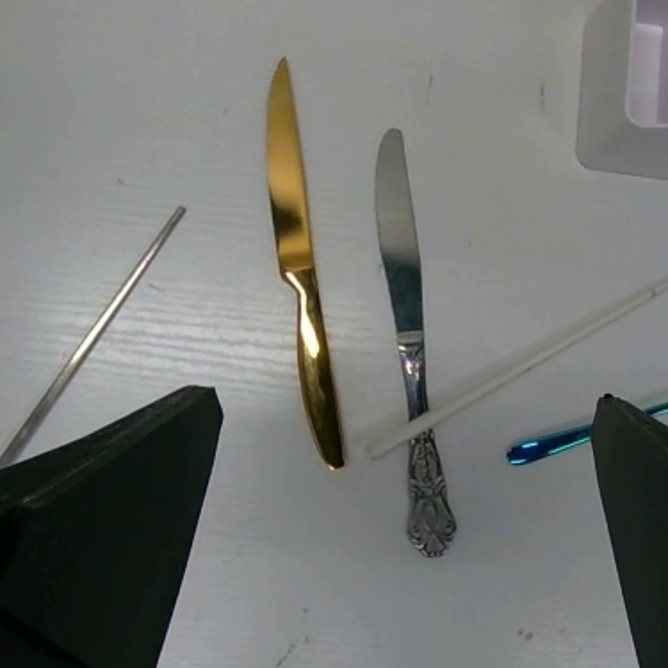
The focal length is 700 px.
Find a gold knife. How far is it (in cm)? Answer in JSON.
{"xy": [284, 145], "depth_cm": 36.9}
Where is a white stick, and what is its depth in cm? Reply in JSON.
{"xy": [391, 439], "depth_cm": 36.6}
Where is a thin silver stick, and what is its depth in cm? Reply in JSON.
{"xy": [105, 316], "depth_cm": 35.2}
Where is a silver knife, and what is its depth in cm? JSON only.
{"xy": [431, 528], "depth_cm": 36.9}
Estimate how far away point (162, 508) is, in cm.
12.1
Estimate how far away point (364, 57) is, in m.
0.380
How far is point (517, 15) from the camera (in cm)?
39.5
